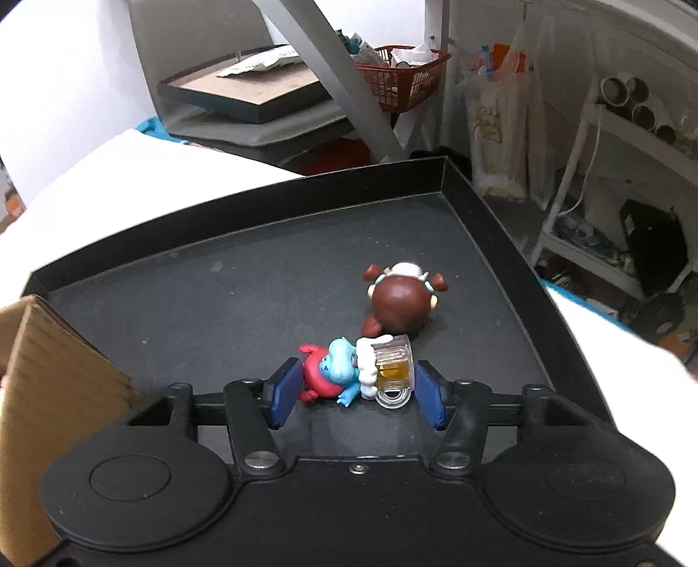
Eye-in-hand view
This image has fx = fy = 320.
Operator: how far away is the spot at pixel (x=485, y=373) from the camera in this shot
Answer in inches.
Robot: 6.4
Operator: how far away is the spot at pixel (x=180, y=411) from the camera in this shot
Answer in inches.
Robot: 2.8
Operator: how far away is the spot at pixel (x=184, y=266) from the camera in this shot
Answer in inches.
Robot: 8.7
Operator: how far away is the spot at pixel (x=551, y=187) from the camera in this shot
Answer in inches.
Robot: 17.6
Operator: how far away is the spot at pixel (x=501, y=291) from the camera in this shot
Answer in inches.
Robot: 7.6
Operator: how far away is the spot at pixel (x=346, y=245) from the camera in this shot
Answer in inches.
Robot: 8.8
